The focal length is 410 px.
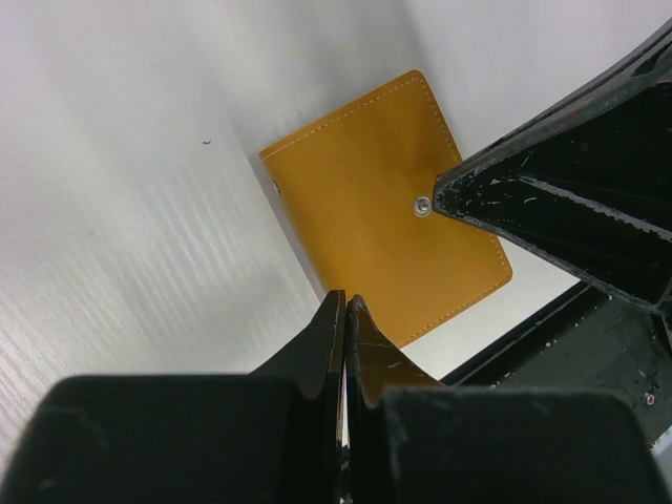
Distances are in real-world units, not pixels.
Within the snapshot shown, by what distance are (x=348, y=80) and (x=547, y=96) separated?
0.12m

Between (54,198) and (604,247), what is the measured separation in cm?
19.0

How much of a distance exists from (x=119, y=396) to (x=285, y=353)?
59 millimetres

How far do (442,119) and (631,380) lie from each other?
22.1 cm

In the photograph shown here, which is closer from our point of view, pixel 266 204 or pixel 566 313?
pixel 266 204

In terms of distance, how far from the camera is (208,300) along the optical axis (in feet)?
0.57

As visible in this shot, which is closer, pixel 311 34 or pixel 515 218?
pixel 515 218

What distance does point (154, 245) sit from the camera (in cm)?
16.4

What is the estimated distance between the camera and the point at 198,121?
6.48 inches

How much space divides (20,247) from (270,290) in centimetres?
9.4

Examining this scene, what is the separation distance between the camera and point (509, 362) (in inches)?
9.25

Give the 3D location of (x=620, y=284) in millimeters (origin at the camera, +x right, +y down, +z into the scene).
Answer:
(83, 9, 120)

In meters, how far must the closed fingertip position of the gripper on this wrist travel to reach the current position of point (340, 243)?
0.03

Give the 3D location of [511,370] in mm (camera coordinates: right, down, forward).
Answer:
(98, 68, 235)

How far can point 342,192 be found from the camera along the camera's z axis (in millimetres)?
169

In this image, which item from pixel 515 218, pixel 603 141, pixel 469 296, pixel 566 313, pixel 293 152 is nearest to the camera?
pixel 603 141

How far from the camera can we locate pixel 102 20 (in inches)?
5.88

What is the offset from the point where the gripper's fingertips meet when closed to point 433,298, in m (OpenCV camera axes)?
(0.040, 0.001, 0.033)

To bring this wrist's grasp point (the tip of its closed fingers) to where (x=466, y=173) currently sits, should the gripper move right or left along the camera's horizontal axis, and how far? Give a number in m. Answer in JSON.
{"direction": "right", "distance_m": 0.042}

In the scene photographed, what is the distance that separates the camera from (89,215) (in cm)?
15.5

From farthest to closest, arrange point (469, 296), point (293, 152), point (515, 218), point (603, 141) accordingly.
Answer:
point (469, 296) > point (293, 152) > point (515, 218) > point (603, 141)

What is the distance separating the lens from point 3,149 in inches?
5.65

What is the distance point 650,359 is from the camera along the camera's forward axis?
0.27 meters

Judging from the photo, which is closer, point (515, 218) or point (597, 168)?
point (597, 168)

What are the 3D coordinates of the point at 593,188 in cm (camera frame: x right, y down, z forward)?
(7.4, -1.9, 11.9)

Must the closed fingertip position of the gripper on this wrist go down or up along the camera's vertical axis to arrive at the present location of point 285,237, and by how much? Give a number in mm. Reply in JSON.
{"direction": "up", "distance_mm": 26}

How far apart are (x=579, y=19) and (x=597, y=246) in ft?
0.56
